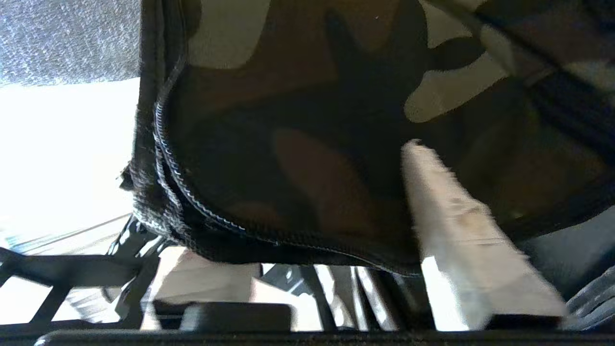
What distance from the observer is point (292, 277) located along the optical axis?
45.6 centimetres

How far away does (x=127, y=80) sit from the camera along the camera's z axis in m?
0.543

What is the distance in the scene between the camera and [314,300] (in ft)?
1.410

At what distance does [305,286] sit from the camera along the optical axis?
44.3 centimetres

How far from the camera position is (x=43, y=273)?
0.939 feet

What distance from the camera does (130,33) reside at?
0.511 meters
